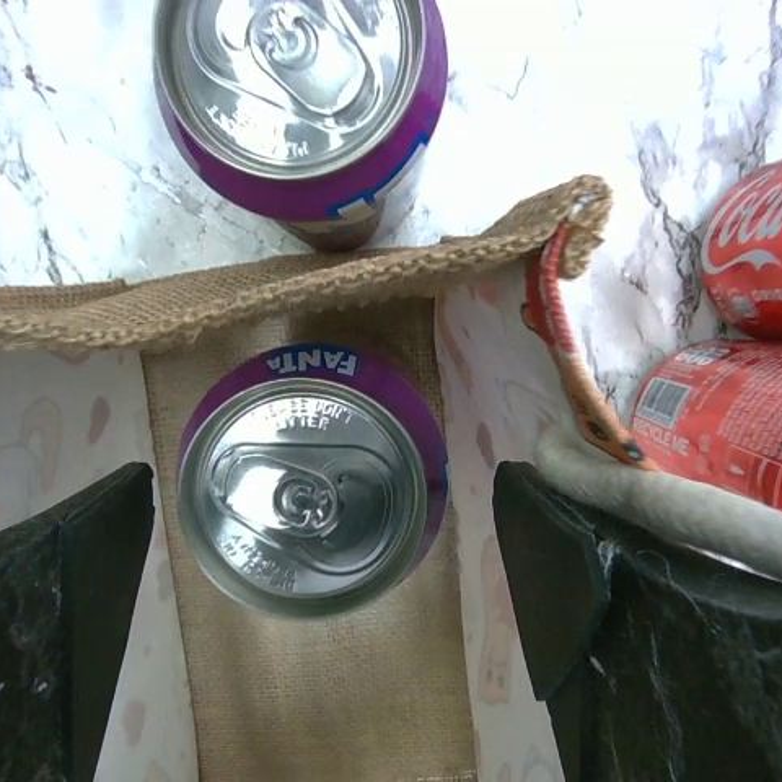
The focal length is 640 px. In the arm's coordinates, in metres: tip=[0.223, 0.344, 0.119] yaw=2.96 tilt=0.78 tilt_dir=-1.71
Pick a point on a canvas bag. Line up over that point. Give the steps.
Canvas bag: pixel (355, 696)
Spot straight below the gripper: (324, 472)
Gap right in the image ≈ 0.004 m
Gap up in the image ≈ -0.118 m
Image right, in the arm's axes = (cos(yaw), sin(yaw)) = (cos(2.96), sin(2.96)) = (-0.984, 0.181)
Image up, in the arm's axes = (-sin(yaw), cos(yaw)) = (-0.181, -0.984)
Move = gap right × image right + gap up × image up = 0.004 × (-0.984, 0.181) + (-0.118) × (-0.181, -0.984) = (0.017, 0.117) m
Goal = tip + move = (0.223, 0.344) + (0.017, 0.117) = (0.240, 0.461) m
Length of the move = √(0.017² + 0.117²) = 0.118 m
Already lined up (within 0.02 m)? 0.118 ≥ 0.02, so no
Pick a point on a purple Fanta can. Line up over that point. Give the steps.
Purple Fanta can: pixel (302, 105)
Spot straight below the gripper: (324, 472)
Gap right in the image ≈ -0.002 m
Gap up in the image ≈ 0.078 m
Image right, in the arm's axes = (cos(yaw), sin(yaw)) = (cos(2.96), sin(2.96)) = (-0.984, 0.181)
Image up, in the arm's axes = (-sin(yaw), cos(yaw)) = (-0.181, -0.984)
Move = gap right × image right + gap up × image up = -0.002 × (-0.984, 0.181) + 0.078 × (-0.181, -0.984) = (-0.012, -0.077) m
Goal = tip + move = (0.223, 0.344) + (-0.012, -0.077) = (0.211, 0.267) m
Length of the move = √((-0.012)² + (-0.077)²) = 0.078 m
Already lined up (within 0.02 m)? 0.078 ≥ 0.02, so no
